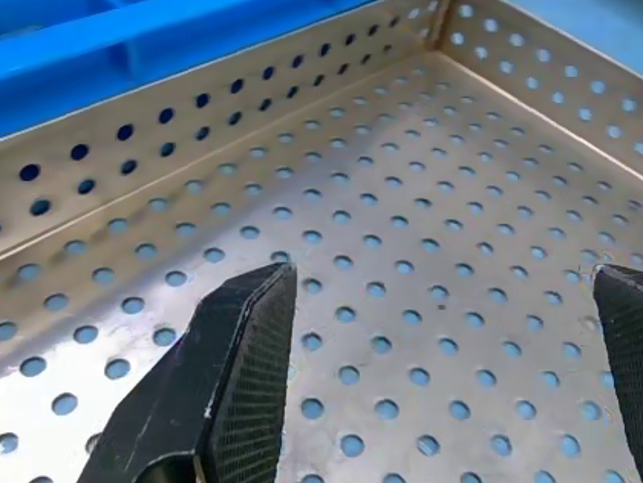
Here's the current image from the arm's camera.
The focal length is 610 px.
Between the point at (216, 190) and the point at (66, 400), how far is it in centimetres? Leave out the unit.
8.6
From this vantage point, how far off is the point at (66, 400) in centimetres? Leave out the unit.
16.1
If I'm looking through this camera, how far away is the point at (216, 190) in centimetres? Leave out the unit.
21.7
